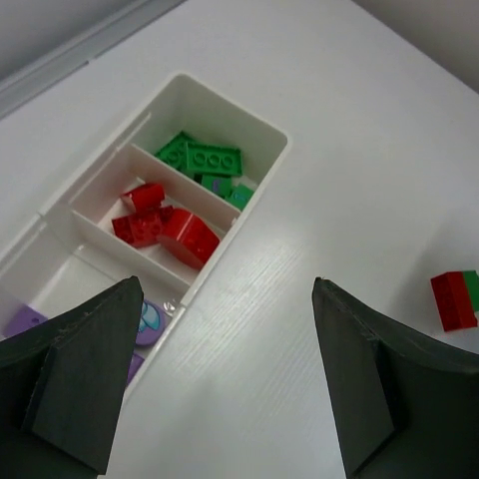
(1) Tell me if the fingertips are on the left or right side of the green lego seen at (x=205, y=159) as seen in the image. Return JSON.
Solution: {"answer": "right"}
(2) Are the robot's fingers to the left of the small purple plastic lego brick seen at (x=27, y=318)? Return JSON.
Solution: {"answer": false}
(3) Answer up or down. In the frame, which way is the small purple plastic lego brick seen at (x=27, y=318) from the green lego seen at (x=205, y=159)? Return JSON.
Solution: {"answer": "down"}
